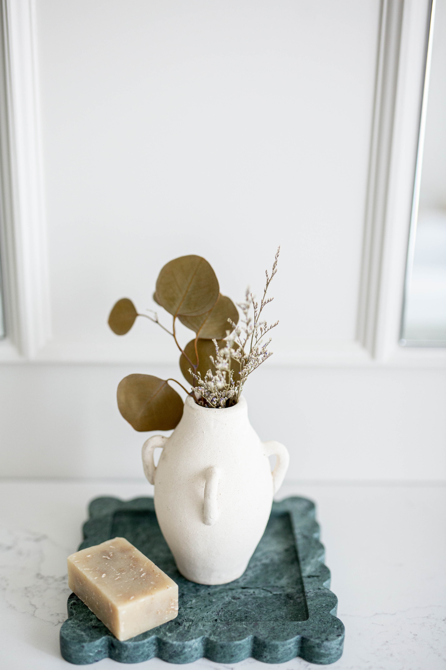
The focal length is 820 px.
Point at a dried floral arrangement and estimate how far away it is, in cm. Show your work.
Location: (202, 353)
Edges: (140, 429), (279, 247)
Apparent size = √((279 - 140)² + (429 - 247)²) = 229 px
Physical size ≈ 19.8 cm
Depth = focal length · physical size / apparent size = 820 · 19.8 / 229 = 70.9 cm
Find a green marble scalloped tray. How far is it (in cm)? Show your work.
Location: (225, 610)
Edges: (68, 598), (335, 596)
Apparent size = √((335 - 68)² + (598 - 596)²) = 267 px
Physical size ≈ 22.4 cm
Depth = focal length · physical size / apparent size = 820 · 22.4 / 267 = 68.8 cm
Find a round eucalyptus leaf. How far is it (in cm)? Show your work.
Location: (149, 403)
Edges: (117, 387), (179, 419)
Apparent size = √((179 - 117)² + (419 - 387)²) = 70 px
Physical size ≈ 6.0 cm
Depth = focal length · physical size / apparent size = 820 · 6.0 / 70 = 70.3 cm
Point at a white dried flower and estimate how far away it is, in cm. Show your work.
Location: (237, 352)
Edges: (211, 406), (278, 246)
Apparent size = √((278 - 211)² + (406 - 246)²) = 173 px
Physical size ≈ 14.6 cm
Depth = focal length · physical size / apparent size = 820 · 14.6 / 173 = 69.2 cm
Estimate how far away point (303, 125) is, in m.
0.811
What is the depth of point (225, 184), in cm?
82.4
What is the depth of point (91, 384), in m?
0.876
